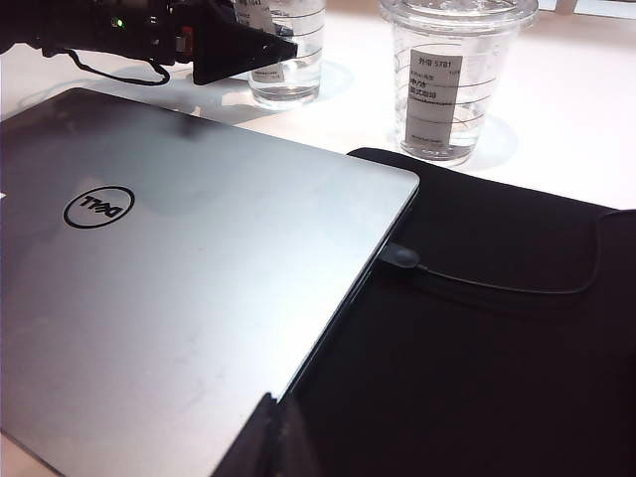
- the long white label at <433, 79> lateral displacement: right: 2.9 in
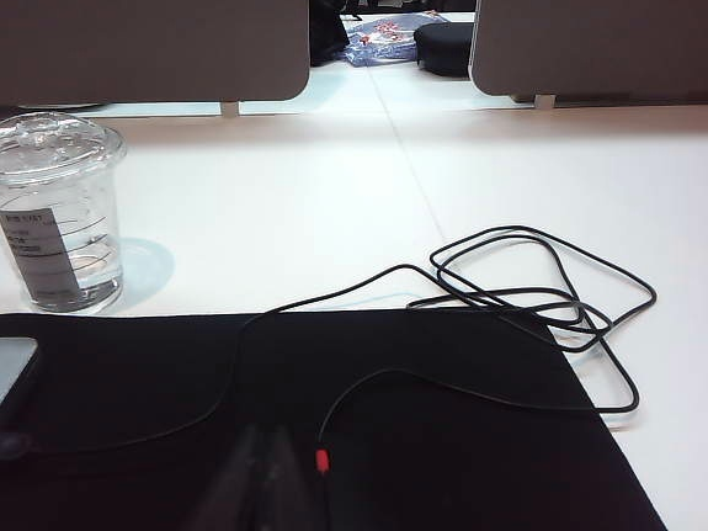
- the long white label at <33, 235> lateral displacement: left: 6.3 in
